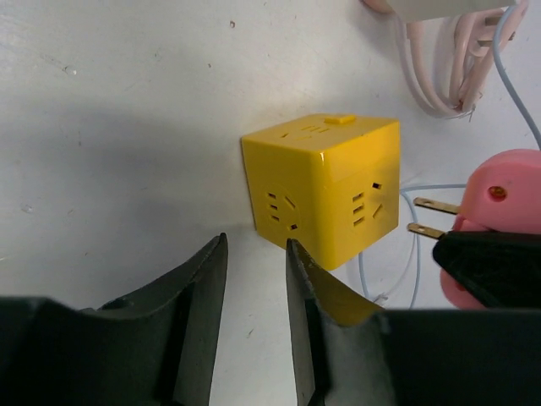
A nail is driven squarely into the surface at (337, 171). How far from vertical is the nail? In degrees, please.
2°

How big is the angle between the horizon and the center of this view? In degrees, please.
49°

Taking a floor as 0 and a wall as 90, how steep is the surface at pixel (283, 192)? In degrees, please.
89°

